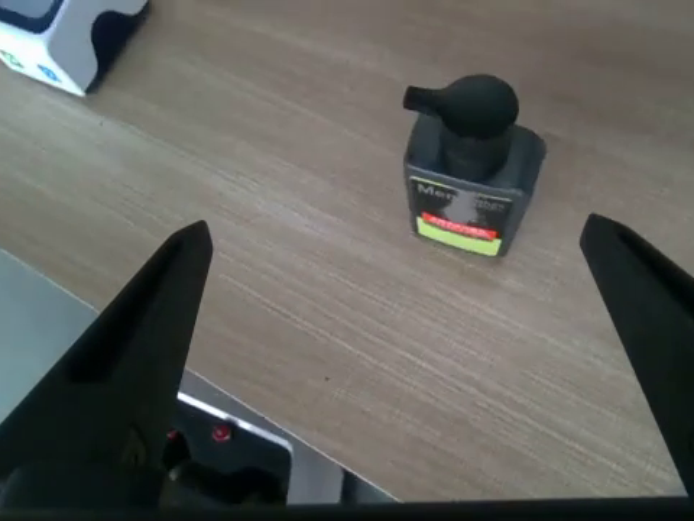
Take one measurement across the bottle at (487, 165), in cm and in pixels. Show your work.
Physical span ≈ 6.7 cm
Edge pixels: (405, 167), (541, 164)
Apparent span = √((541 - 405)² + (167 - 164)²) = 136 px
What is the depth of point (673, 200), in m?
0.313
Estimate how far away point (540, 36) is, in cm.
36.6
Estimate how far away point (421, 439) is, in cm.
29.2
